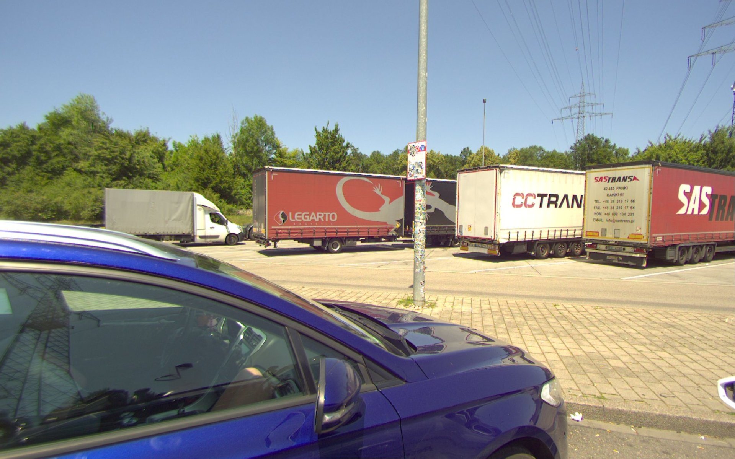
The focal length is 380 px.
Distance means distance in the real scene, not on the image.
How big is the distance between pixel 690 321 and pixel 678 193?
1290 centimetres

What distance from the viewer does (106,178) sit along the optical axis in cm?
3526

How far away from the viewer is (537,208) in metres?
17.2

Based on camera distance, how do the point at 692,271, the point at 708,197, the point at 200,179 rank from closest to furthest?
the point at 692,271 < the point at 708,197 < the point at 200,179

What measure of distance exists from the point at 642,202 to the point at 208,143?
41112 mm

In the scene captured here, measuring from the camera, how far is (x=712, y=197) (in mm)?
17175

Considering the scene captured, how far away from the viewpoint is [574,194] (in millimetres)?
18488

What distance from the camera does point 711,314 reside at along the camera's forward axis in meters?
6.07

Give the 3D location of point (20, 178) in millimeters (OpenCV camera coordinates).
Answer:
(-34069, -5028, 36668)

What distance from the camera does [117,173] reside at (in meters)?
36.1

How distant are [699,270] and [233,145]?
39.8 m

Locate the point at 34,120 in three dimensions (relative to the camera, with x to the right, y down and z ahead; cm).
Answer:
(-3720, -1192, 4179)

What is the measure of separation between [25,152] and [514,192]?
4689 cm

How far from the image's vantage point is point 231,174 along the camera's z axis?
44.8 metres

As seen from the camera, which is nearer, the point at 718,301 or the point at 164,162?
the point at 718,301

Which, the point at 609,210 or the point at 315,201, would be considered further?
the point at 315,201

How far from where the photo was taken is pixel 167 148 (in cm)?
4637

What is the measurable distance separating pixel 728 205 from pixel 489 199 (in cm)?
1237

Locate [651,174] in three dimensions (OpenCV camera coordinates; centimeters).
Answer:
(1064, -208, 1427)

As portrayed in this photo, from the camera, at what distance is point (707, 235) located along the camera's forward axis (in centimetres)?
1709

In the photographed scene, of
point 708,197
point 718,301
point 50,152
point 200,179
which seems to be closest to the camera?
point 718,301

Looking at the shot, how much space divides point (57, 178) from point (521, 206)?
42417 mm

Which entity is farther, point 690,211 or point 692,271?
point 690,211
